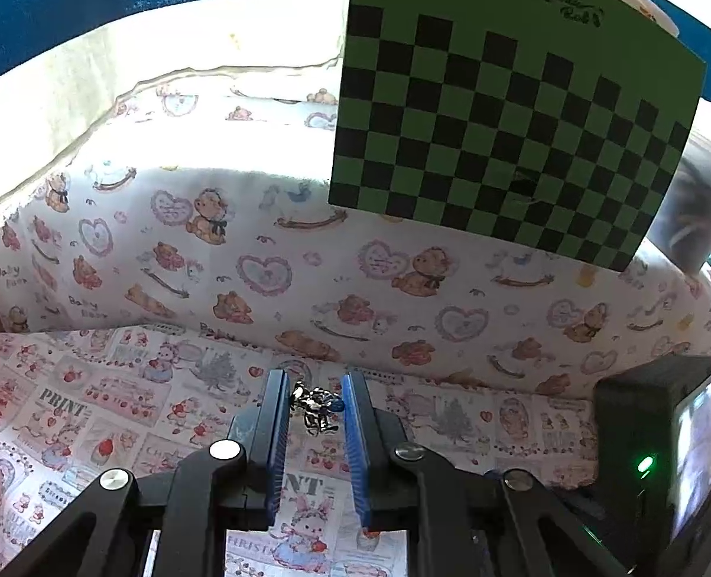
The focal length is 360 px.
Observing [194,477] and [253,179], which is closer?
[194,477]

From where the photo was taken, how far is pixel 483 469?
0.715ft

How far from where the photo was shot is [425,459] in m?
0.076

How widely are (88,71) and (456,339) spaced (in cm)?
26.0

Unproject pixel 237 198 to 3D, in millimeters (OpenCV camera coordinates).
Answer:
(-66, -51, 193)

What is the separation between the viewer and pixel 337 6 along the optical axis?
12.4 centimetres

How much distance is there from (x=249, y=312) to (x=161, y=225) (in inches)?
3.38

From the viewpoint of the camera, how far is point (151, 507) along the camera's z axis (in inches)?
2.24

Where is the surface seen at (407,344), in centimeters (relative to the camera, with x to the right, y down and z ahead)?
(3.7, 3.9, 25.1)

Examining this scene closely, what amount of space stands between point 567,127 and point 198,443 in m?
0.260

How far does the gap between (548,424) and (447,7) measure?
0.939ft

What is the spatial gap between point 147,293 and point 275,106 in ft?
0.588

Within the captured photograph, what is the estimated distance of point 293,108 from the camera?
0.257 metres

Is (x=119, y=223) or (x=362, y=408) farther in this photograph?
(x=119, y=223)

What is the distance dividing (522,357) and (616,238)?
12.1 cm

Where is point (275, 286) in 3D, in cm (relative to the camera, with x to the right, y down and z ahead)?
(-5.1, -0.1, 22.8)

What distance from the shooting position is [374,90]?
0.421 feet

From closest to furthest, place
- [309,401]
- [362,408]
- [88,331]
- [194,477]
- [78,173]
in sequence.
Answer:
[194,477] → [362,408] → [309,401] → [78,173] → [88,331]

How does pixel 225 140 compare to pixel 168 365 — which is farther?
pixel 168 365

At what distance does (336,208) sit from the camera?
0.627 feet

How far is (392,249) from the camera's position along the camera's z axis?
0.202 metres

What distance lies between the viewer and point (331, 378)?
10.07 inches

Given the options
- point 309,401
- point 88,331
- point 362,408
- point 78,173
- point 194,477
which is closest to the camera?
point 194,477
